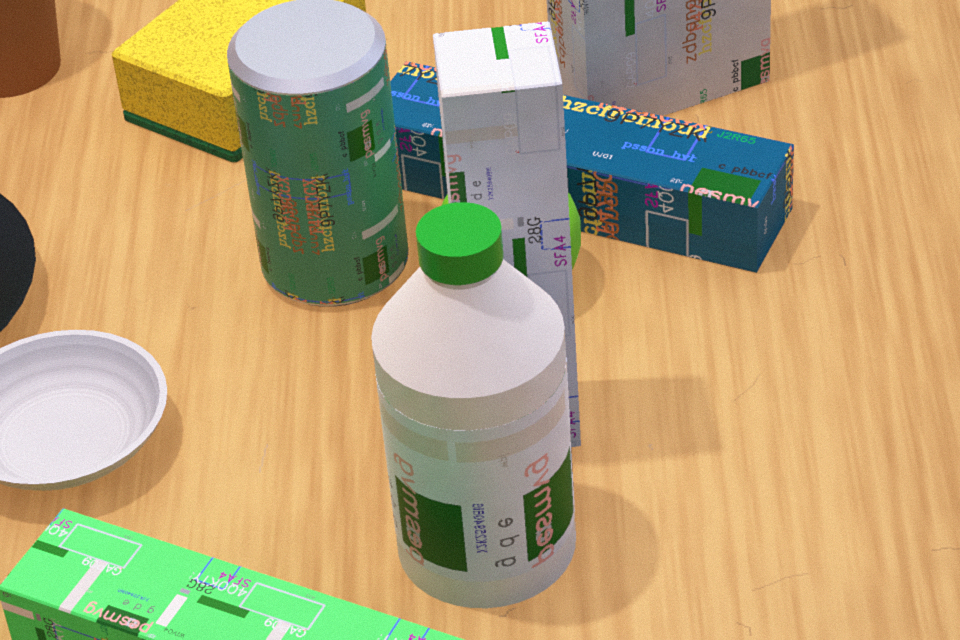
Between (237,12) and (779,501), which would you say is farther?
(237,12)

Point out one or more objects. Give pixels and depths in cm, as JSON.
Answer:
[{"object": "can", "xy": [320, 150], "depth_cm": 100.9}]

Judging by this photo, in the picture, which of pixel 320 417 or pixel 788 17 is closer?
pixel 320 417

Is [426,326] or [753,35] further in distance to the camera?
[753,35]

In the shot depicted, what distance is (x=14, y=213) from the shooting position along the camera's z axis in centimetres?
110.2

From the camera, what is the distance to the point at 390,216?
41.42 inches

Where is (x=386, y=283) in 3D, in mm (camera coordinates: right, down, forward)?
(-41, -16, 1069)

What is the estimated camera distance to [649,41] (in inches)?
44.33

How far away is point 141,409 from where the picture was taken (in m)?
1.015

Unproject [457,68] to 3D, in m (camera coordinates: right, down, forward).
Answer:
(-0.008, -0.091, 0.885)

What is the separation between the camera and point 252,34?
3.332ft

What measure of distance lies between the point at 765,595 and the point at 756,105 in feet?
1.020

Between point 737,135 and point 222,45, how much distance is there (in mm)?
251

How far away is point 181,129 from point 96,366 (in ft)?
0.551

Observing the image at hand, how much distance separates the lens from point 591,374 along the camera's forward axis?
1.027 metres

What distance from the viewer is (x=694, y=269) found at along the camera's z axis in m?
1.073

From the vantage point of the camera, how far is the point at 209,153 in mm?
1157

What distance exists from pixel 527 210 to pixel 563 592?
0.484ft
